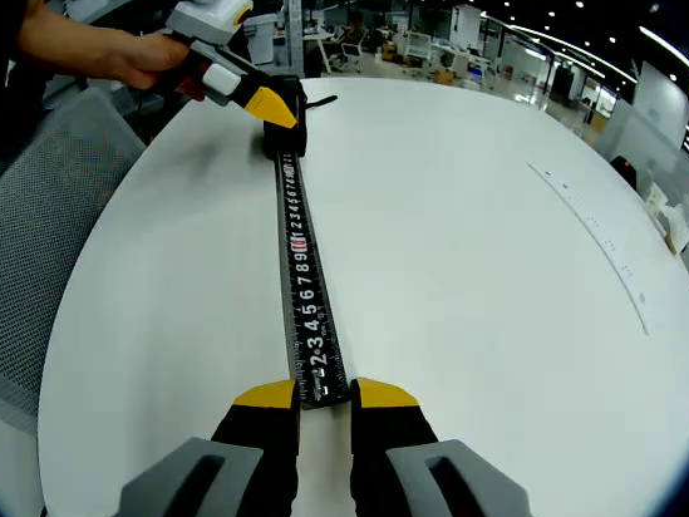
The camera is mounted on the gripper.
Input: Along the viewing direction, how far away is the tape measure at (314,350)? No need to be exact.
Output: Roughly 12 centimetres
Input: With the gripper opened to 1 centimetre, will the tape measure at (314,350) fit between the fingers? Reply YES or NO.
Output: NO
